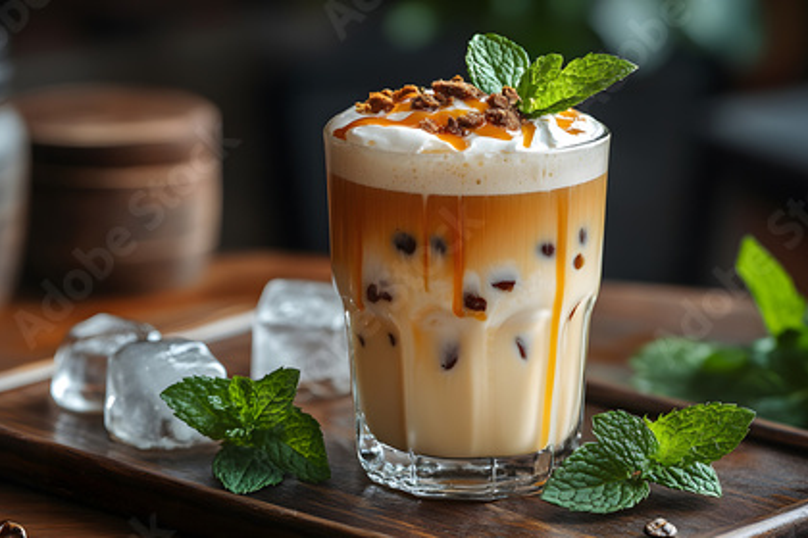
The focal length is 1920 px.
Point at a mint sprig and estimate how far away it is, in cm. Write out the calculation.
Pixel: (647, 456)
Edge pixels: (543, 492), (753, 419)
Size in pixels = √((753 - 543)² + (492 - 419)²) = 222 px
Physical size ≈ 6.5 cm
Depth = focal length · physical size / size in pixels = 1920 · 6.5 / 222 = 56.2 cm
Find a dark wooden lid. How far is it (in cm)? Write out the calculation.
Pixel: (118, 123)
Edge pixels: (25, 122), (218, 125)
Size in pixels = √((218 - 25)² + (125 - 122)²) = 193 px
Physical size ≈ 8.5 cm
Depth = focal length · physical size / size in pixels = 1920 · 8.5 / 193 = 84.6 cm
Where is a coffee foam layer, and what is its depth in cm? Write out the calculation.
Pixel: (466, 166)
Edge pixels: (328, 166), (606, 166)
Size in pixels = 606 - 328 = 278 px
Physical size ≈ 7.9 cm
Depth = focal length · physical size / size in pixels = 1920 · 7.9 / 278 = 54.6 cm
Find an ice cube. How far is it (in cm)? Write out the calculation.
Pixel: (303, 337)
Edge pixels: (276, 279), (331, 396)
Size in pixels = √((331 - 276)² + (396 - 279)²) = 129 px
Physical size ≈ 4.5 cm
Depth = focal length · physical size / size in pixels = 1920 · 4.5 / 129 = 67.0 cm
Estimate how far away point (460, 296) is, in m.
0.555
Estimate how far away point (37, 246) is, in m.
0.841
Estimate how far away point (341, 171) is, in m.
0.563
